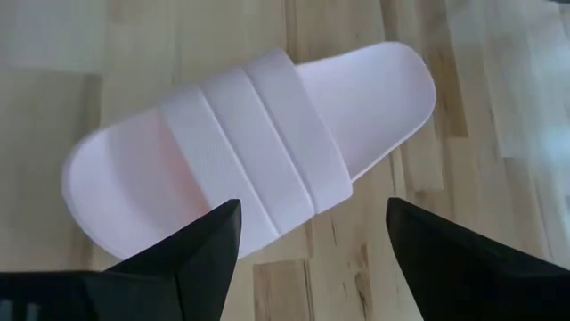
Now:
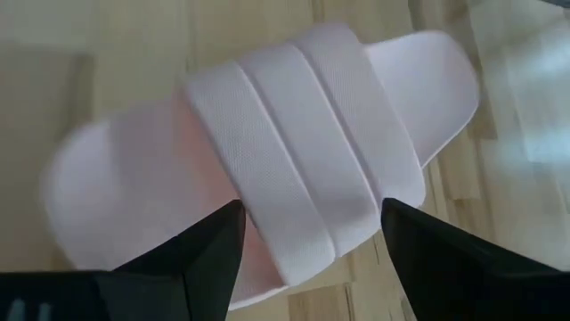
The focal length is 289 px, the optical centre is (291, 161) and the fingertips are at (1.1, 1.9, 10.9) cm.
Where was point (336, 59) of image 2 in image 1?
[274, 82]
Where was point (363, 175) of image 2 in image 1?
[299, 177]
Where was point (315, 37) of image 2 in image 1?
[259, 63]
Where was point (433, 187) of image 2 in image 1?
[394, 181]
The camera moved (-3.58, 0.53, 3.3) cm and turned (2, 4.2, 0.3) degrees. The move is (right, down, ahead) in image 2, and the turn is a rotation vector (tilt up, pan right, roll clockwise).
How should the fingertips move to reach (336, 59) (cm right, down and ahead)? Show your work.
Same point in image 1: (274, 82)
Lens distortion: small
Corrected for the turn = (274, 82) rotated by (-2, -4.2, -0.3) degrees = (252, 92)
Disparity in x = 252 - 336 = -84 px
Pixels from centre = 252 - 291 = -39 px
Depth = (focal length * move right - pixels from centre * move ahead) / disparity = (289 * (-3.58) - (-39) * 3.3) / (-84) = (-1034.62 - (-128.7)) / (-84) = -905.92 / (-84) = 10.8 cm
Right of the camera = (x - centre x) * depth / focal length = (336 - 291) * 10.8 / 289 = 1.7 cm
Down from the camera = (y - centre y) * depth / focal length = (59 - 161) * 10.8 / 289 = -3.8 cm
From the fingertips = (right, down, depth) - fingertips = (1.7, -3.8, 10.8) - (1.1, 1.9, 10.9) = (0.6, -5.7, -0.1) cm
Is that point where the fingertips would close? no
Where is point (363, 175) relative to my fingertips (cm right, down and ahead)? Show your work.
Same point in image 1: (299, 177)
Lens distortion: small
Corrected for the turn = (299, 177) rotated by (-2, -4.2, -0.3) degrees = (278, 187)
Disparity in x = 278 - 363 = -85 px
Pixels from centre = 278 - 291 = -13 px
Depth = (focal length * move right - pixels from centre * move ahead) / disparity = (289 * (-3.58) - (-13) * 3.3) / (-85) = (-1034.62 - (-42.9)) / (-85) = -991.72 / (-85) = 11.7 cm
Right of the camera = (x - centre x) * depth / focal length = (363 - 291) * 11.7 / 289 = 2.9 cm
Down from the camera = (y - centre y) * depth / focal length = (175 - 161) * 11.7 / 289 = 0.6 cm
From the fingertips = (right, down, depth) - fingertips = (2.9, 0.6, 11.7) - (1.1, 1.9, 10.9) = (1.8, -1.3, 0.8) cm
Is that point where the fingertips would close? maybe
